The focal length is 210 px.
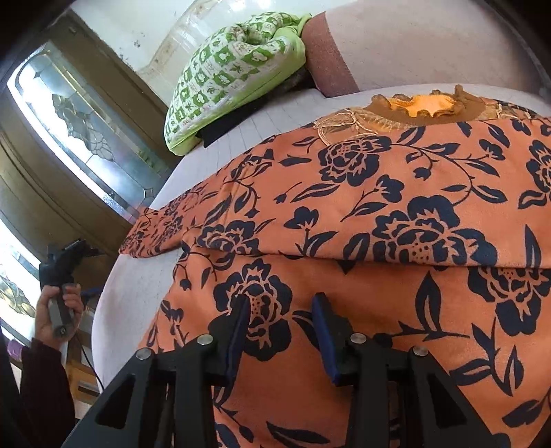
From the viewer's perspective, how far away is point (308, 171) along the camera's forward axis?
18.1 cm

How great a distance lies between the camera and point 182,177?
0.488m

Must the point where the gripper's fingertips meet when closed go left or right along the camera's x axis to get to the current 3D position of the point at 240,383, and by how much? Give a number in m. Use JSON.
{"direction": "left", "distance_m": 0.023}

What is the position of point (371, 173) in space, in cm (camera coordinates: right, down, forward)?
(6.8, -5.0, 13.9)

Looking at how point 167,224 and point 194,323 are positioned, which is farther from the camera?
point 167,224

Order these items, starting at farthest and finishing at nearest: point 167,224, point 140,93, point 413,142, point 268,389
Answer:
point 140,93
point 167,224
point 413,142
point 268,389

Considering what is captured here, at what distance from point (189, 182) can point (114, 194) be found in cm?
65.0

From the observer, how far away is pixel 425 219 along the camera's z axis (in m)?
0.099

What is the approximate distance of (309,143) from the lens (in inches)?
8.26

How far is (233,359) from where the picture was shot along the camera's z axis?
0.232ft

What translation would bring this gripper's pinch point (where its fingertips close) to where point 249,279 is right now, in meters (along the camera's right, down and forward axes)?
(-0.023, -0.009, 0.022)

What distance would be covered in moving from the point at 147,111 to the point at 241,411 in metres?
1.220

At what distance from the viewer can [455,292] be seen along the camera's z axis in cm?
7.6

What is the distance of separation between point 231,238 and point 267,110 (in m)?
0.405

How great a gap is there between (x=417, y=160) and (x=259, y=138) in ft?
0.987

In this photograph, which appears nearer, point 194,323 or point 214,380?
point 214,380

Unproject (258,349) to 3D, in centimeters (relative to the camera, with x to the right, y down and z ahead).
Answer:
(-1.2, 6.4, 11.5)

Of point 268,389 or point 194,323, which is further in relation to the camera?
point 194,323

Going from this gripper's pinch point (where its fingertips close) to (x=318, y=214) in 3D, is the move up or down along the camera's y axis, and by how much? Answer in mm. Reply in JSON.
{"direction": "up", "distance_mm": 56}

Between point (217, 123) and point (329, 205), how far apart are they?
0.477m

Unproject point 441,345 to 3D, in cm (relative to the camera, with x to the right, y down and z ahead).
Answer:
(7.5, 4.7, 6.7)

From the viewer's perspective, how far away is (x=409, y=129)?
0.142 m

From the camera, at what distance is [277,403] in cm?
8.6

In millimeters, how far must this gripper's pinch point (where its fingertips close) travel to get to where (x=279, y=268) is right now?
23

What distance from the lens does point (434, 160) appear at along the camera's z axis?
115mm

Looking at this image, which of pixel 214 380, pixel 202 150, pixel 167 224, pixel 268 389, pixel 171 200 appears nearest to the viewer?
pixel 214 380

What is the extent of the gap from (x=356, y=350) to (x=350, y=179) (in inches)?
4.90
